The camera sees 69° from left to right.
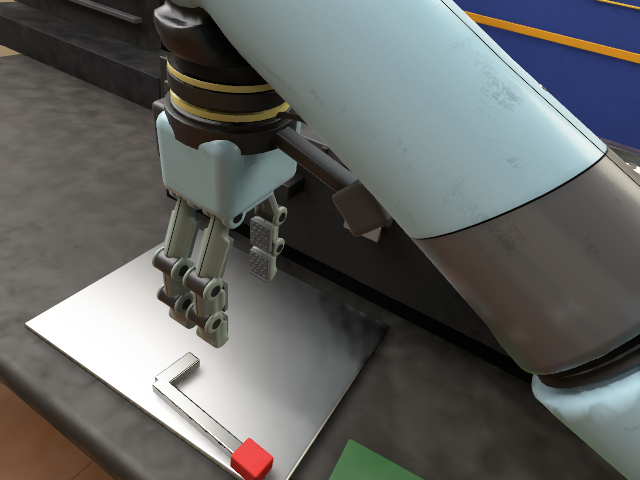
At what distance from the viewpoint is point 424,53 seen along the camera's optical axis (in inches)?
5.65

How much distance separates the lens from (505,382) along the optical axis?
545 mm

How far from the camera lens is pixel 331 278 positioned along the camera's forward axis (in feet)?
2.10

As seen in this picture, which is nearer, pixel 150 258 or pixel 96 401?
pixel 96 401

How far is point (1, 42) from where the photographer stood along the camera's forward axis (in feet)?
3.98

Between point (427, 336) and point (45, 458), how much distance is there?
100.6 cm

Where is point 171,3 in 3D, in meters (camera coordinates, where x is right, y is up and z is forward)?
(-0.064, 0.102, 0.201)

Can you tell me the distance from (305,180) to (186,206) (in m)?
0.31

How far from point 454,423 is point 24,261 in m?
0.55

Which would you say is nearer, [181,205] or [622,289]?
[622,289]

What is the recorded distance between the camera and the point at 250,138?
0.734ft

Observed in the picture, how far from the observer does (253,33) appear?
0.17m

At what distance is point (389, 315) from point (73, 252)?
42.5 centimetres

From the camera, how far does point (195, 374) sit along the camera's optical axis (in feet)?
1.57

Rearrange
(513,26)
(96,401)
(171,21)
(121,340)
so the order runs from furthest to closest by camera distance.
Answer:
1. (513,26)
2. (121,340)
3. (96,401)
4. (171,21)

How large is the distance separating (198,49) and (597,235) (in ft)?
0.54

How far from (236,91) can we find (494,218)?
130mm

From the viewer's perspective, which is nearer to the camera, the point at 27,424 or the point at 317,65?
the point at 317,65

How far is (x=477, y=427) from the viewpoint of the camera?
48.8 centimetres

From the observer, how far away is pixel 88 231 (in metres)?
0.65

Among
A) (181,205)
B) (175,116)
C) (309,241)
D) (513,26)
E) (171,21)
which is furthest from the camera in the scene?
(513,26)

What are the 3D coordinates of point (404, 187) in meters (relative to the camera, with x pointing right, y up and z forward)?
(0.028, 0.017, 0.154)

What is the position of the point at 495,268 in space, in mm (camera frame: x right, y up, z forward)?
(54, -9, 144)
